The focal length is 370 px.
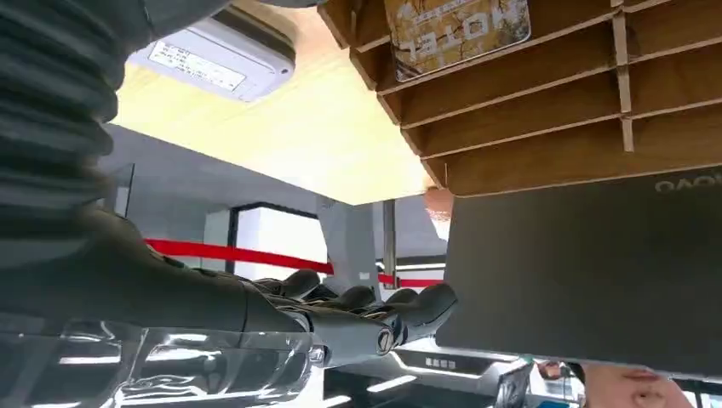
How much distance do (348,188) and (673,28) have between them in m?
0.575

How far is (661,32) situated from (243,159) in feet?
1.629

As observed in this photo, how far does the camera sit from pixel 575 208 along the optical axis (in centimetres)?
26.7

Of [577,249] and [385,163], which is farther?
[385,163]

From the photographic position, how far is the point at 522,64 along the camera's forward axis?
0.165m

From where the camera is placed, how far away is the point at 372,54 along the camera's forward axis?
0.570 feet

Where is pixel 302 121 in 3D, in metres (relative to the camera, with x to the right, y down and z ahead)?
(-0.068, -0.099, 0.429)

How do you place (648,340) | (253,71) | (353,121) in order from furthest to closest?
(353,121)
(253,71)
(648,340)

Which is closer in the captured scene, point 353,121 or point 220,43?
point 220,43

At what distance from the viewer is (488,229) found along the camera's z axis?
299mm

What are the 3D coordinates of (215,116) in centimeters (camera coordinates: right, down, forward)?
(-16.2, -10.2, 41.0)

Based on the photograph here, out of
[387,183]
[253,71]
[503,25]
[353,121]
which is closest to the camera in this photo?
[503,25]

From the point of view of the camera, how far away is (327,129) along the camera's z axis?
0.450 m

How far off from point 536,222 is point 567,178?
93mm

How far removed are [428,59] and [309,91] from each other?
24.1 centimetres

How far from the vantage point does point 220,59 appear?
272mm

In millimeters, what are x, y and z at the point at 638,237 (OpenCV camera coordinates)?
(179, 20, 235)

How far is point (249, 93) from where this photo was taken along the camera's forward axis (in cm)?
32.3

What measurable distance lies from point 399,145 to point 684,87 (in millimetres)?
364

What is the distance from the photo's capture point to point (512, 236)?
0.929 ft

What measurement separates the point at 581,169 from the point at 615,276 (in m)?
0.089

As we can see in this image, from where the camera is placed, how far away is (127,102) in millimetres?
380

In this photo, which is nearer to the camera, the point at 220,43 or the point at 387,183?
the point at 220,43
